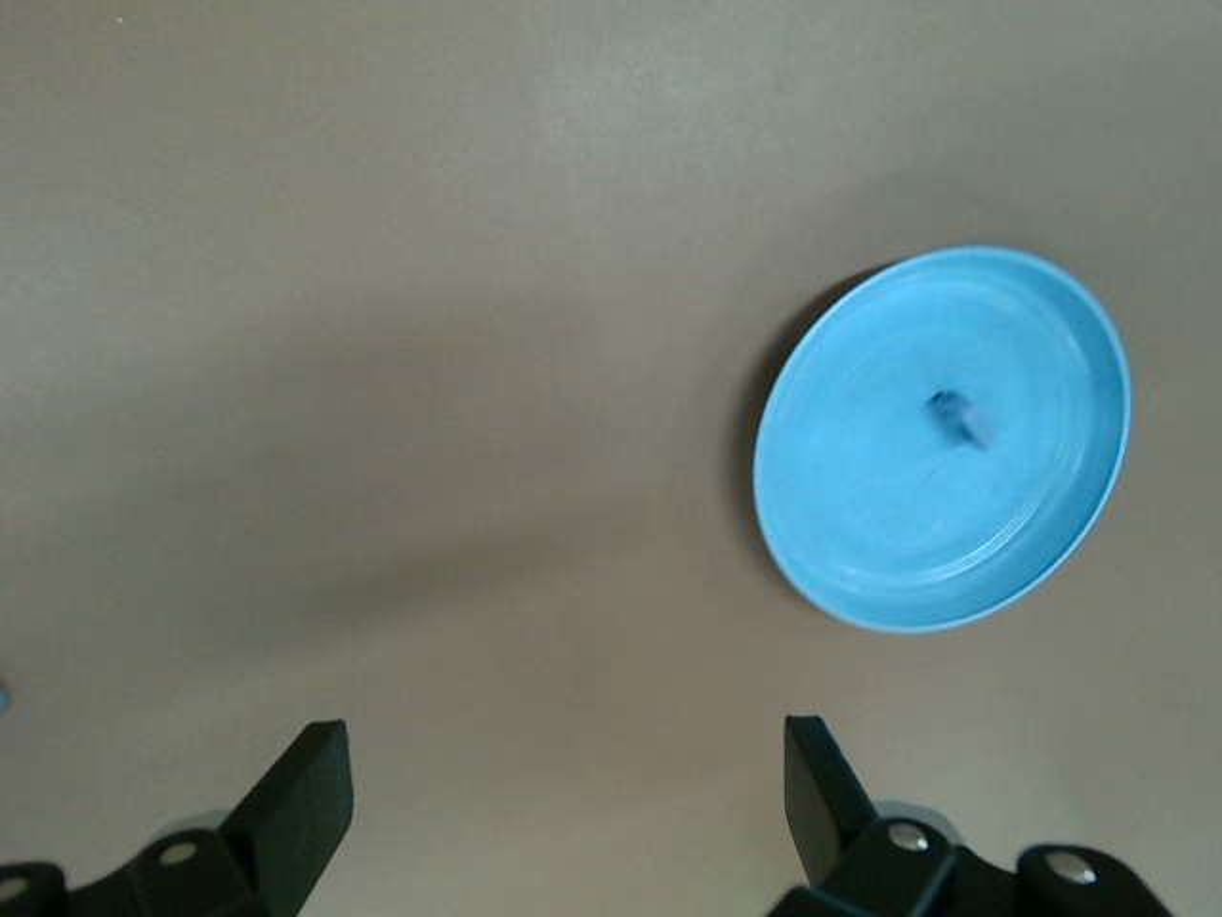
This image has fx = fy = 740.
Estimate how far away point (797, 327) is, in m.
0.36
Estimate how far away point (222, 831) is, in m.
0.11
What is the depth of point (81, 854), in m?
0.39
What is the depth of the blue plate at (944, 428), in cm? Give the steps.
Real size ≈ 19.6 cm
Edges: (796, 585), (1089, 292)
Size in pixels = √((1089 − 796)² + (585 − 292)²) = 414 px
Depth = focal length × real size ÷ size in pixels = 740 × 19.6 ÷ 414 = 35.0 cm
